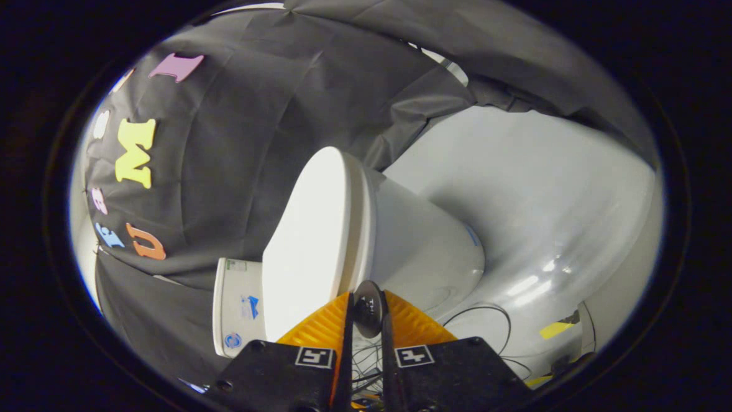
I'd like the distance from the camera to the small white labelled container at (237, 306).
0.387m
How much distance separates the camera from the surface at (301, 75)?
0.619m
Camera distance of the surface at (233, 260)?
0.523m
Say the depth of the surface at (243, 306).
0.395m
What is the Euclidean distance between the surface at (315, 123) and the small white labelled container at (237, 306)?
0.859m
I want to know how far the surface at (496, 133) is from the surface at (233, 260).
0.967m
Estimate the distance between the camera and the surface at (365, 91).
0.759m
